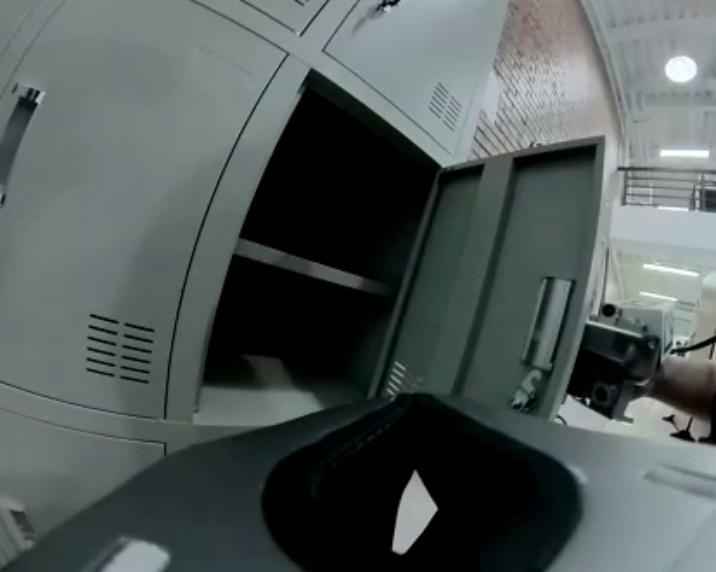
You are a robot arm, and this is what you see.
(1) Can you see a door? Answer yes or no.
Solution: yes
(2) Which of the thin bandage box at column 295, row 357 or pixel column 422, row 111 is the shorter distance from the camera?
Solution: The camera can't see the thin bandage box from here.
